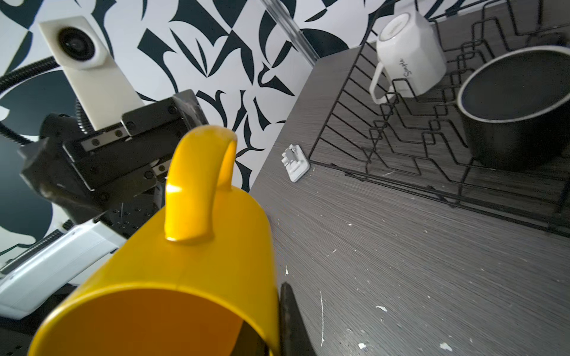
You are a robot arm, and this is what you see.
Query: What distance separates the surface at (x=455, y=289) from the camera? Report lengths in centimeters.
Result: 25.4 cm
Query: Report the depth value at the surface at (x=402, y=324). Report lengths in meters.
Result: 0.277 m
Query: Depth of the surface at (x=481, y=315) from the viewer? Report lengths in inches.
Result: 9.1 in
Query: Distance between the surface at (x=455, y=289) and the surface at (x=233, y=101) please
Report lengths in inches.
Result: 27.1 in
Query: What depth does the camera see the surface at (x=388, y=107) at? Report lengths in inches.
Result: 16.9 in
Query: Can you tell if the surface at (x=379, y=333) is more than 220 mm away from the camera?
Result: yep
